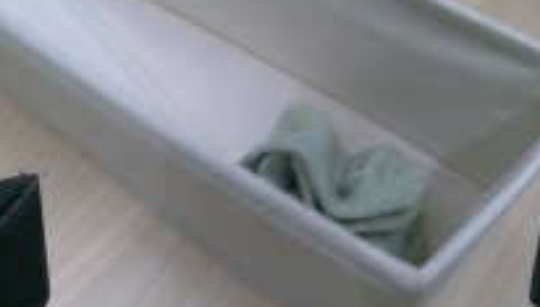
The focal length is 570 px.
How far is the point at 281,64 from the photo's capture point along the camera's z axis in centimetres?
31.5

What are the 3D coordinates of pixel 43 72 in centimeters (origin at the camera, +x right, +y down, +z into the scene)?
(-9.3, -3.3, 23.0)

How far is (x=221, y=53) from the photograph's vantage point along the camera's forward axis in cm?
33.1

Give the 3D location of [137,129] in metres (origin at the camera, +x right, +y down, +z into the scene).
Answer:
(-0.047, -0.008, 0.200)

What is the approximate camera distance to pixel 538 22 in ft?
1.117

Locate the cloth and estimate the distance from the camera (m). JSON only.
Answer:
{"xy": [344, 179], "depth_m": 0.237}

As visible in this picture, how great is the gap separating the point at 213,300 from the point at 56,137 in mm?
133

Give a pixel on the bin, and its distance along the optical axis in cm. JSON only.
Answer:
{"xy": [247, 56], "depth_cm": 32.8}

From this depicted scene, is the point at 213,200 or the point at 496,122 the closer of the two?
the point at 213,200

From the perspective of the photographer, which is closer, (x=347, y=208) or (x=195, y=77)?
(x=347, y=208)

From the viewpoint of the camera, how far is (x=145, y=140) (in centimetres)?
20.3

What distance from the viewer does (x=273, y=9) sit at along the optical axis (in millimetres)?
282

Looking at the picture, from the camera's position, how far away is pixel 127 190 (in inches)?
11.61

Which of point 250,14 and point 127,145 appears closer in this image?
point 127,145

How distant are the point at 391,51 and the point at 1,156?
217 mm

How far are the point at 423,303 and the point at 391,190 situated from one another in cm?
6.9

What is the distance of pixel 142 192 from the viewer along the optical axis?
0.916ft

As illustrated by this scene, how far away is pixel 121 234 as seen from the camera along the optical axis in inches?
11.10

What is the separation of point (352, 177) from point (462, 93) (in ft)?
0.180
